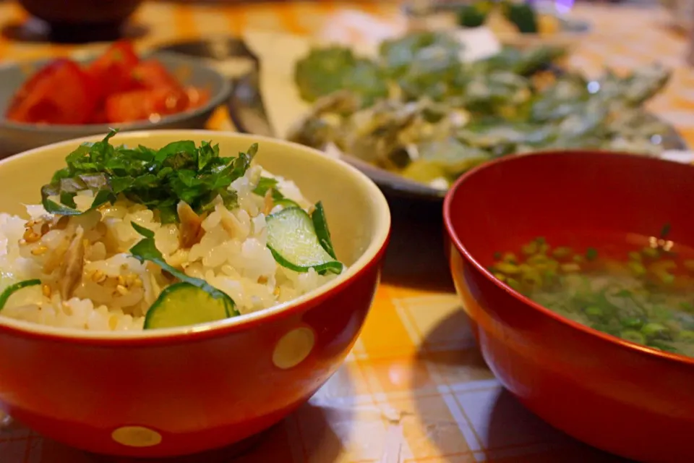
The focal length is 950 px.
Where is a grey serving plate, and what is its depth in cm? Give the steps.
Pixel: (258, 119)
Endpoints: (160, 51), (684, 148)
Apparent span = √((684 − 160)² + (148 − 51)²) = 533 px
Real span ≈ 27.4 cm
Depth = focal length × real span ÷ apparent span = 950 × 27.4 ÷ 533 = 48.8 cm
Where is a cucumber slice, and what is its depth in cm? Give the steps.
Pixel: (186, 307)
Endpoints: (147, 312), (233, 302)
Apparent span = √((233 − 147)² + (312 − 302)²) = 87 px
Real span ≈ 2.5 cm
Depth = focal length × real span ÷ apparent span = 950 × 2.5 ÷ 87 = 27.3 cm
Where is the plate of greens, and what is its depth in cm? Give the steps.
Pixel: (450, 107)
Endpoints: (230, 107), (678, 136)
Apparent span = √((678 − 230)² + (136 − 107)²) = 449 px
Real span ≈ 23.5 cm
Depth = focal length × real span ÷ apparent span = 950 × 23.5 ÷ 449 = 49.7 cm
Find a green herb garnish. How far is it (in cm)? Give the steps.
Pixel: (147, 176)
Endpoints: (41, 189), (245, 171)
Apparent span = √((245 − 41)² + (189 − 171)²) = 205 px
Real span ≈ 6.4 cm
Depth = focal length × real span ÷ apparent span = 950 × 6.4 ÷ 205 = 29.7 cm
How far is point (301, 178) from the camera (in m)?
0.340
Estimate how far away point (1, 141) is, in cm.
41.2
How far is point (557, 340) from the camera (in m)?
0.276
